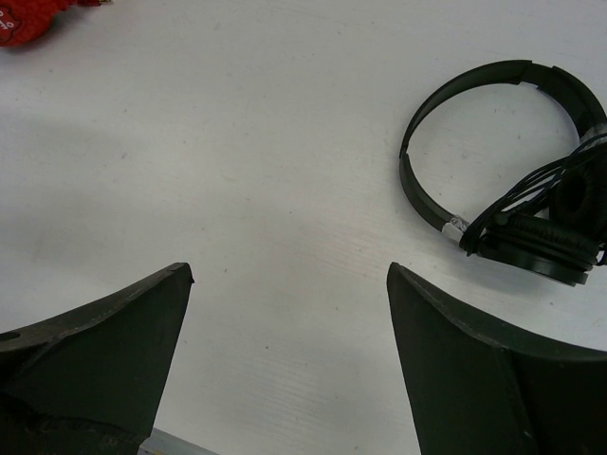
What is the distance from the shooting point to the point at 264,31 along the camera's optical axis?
34.7cm

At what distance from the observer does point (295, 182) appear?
12.48 inches

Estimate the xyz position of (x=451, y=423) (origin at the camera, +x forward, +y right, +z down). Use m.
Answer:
(0.088, 0.035, 0.045)

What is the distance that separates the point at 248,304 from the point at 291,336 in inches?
1.70

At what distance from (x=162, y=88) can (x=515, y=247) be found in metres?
0.326

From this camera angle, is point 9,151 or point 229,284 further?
point 9,151

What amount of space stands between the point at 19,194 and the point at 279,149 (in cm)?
24.7

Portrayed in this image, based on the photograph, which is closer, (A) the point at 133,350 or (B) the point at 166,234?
(A) the point at 133,350

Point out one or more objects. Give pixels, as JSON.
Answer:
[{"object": "thin cable", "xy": [541, 185]}, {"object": "black headphones", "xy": [503, 190]}]

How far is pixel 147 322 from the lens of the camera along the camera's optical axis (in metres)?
0.110

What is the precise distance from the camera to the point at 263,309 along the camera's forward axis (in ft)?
0.985

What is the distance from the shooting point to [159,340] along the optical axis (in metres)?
0.119

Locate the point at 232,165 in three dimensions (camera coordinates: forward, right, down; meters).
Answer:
(0.325, -0.062, -0.059)

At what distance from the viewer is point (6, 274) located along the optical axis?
0.329 meters

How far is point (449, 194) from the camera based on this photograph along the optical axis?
0.301 metres

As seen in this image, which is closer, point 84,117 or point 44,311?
point 44,311

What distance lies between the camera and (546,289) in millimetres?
280

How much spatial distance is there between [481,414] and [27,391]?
0.084m
